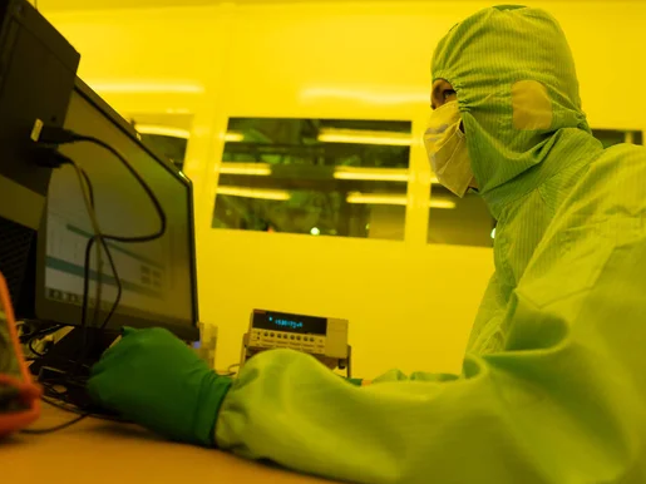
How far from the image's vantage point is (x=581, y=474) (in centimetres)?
45

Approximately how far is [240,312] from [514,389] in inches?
81.0

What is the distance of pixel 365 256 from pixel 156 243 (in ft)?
4.46

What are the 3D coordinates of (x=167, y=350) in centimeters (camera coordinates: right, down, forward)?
(-16, 11, 55)

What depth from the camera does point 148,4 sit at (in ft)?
9.96

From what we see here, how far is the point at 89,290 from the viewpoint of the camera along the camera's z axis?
0.87m

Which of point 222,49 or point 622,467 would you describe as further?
point 222,49

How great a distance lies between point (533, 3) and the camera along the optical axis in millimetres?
2707

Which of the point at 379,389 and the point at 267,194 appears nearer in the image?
the point at 379,389

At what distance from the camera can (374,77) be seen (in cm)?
268

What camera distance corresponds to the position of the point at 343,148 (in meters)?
2.61

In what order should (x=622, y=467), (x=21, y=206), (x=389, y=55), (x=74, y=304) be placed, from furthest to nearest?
(x=389, y=55)
(x=74, y=304)
(x=21, y=206)
(x=622, y=467)

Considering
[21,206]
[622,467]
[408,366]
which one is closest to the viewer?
[622,467]

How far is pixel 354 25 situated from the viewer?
282cm

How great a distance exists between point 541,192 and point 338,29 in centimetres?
225

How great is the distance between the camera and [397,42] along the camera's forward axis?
2743mm

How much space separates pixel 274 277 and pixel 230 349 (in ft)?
1.25

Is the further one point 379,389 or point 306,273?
point 306,273

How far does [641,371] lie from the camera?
0.52m

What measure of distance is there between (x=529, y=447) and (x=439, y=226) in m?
2.04

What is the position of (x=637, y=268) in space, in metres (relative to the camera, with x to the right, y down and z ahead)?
(0.33, 0.03, 0.56)

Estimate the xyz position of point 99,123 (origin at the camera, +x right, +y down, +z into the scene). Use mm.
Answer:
(-393, -208, 921)

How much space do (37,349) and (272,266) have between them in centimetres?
139
